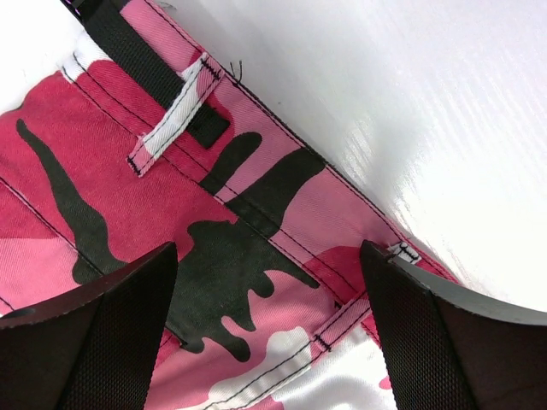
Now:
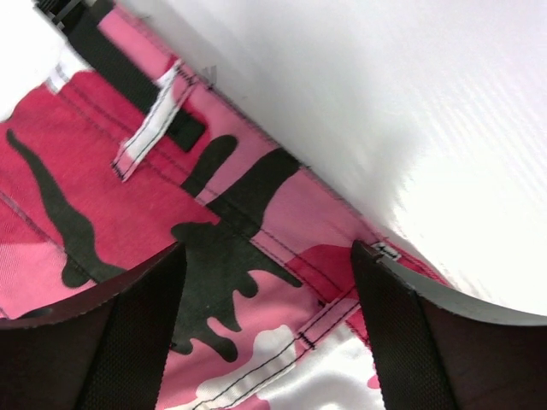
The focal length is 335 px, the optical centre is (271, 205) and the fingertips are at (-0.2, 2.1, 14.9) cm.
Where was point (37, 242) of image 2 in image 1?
[46, 237]
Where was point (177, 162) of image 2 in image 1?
[196, 159]
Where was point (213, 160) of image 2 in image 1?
[234, 157]
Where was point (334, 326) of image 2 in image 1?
[350, 328]
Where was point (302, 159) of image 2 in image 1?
[325, 157]
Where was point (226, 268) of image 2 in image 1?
[242, 268]
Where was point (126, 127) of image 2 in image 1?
[145, 120]
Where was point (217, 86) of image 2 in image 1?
[242, 82]
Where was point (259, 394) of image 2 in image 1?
[274, 395]
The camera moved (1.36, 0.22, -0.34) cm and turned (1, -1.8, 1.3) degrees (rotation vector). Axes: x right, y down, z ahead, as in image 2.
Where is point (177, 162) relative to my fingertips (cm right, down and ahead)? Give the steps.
Same point in image 1: (196, 159)
Lens distortion: small
Corrected for the turn = (196, 159) rotated by (-1, 1.8, -1.3) degrees = (206, 167)
Disparity in x = 206 - 177 = 29 px
Pixels from centre = 206 - 271 = -65 px
Depth = (focal length * move right - pixels from centre * move ahead) / disparity = (335 * 1.36 - (-65) * (-0.34)) / 29 = (455.6 - 22.1) / 29 = 433.5 / 29 = 14.9 cm
Right of the camera = (x - centre x) * depth / focal length = (177 - 271) * 14.9 / 335 = -4.2 cm
Down from the camera = (y - centre y) * depth / focal length = (162 - 205) * 14.9 / 335 = -1.9 cm
From the fingertips = (right, down, depth) - fingertips = (-4.2, -1.9, 14.9) - (-0.2, 2.1, 14.9) = (-4.0, -4.0, 0.0) cm
Would closing now pinch that exact spot? no
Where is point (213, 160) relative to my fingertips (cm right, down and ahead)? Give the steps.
Same point in image 1: (234, 157)
Lens distortion: small
Corrected for the turn = (234, 157) rotated by (-1, 1.8, -1.3) degrees = (244, 164)
Disparity in x = 244 - 213 = 31 px
Pixels from centre = 244 - 271 = -27 px
Depth = (focal length * move right - pixels from centre * move ahead) / disparity = (335 * 1.36 - (-27) * (-0.34)) / 31 = (455.6 - 9.18) / 31 = 446.42 / 31 = 14.4 cm
Right of the camera = (x - centre x) * depth / focal length = (213 - 271) * 14.4 / 335 = -2.5 cm
Down from the camera = (y - centre y) * depth / focal length = (160 - 205) * 14.4 / 335 = -1.9 cm
From the fingertips = (right, down, depth) - fingertips = (-2.5, -1.9, 14.4) - (-0.2, 2.1, 14.9) = (-2.3, -4.0, -0.5) cm
Would closing now pinch that exact spot? no
